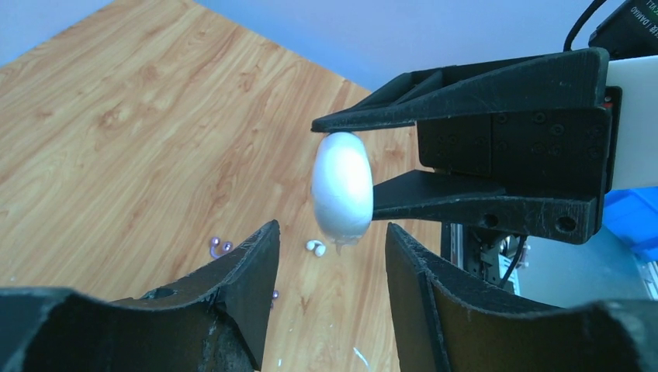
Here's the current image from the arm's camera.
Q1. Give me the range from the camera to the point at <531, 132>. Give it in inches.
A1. 6.4

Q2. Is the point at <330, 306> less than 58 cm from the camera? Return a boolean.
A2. True

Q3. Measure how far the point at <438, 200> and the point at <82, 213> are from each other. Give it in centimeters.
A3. 41.8

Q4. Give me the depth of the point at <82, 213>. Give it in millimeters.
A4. 394

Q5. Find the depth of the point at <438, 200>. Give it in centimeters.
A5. 16.8

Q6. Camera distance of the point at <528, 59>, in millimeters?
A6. 146

